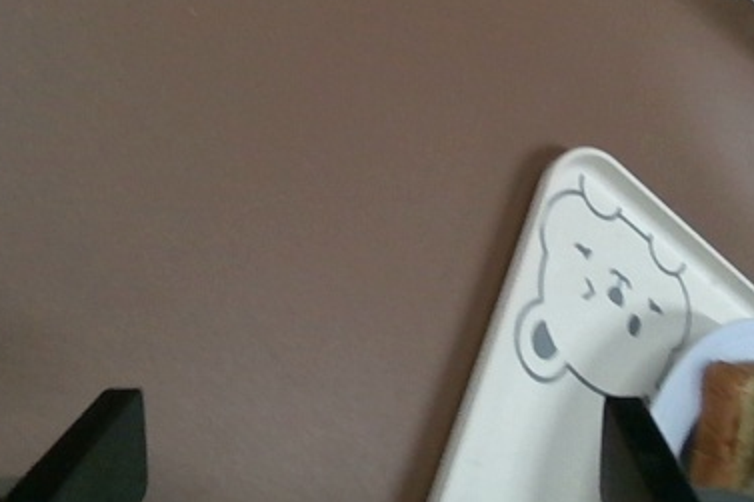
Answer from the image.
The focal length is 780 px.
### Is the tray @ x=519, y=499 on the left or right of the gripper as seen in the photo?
right

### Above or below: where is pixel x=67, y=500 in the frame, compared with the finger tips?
below

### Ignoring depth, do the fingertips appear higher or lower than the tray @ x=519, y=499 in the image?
higher

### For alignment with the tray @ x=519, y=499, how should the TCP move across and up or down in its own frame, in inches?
right: 1.9 inches, then down: 3.8 inches

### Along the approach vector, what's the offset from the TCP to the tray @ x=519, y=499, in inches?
5.7 inches

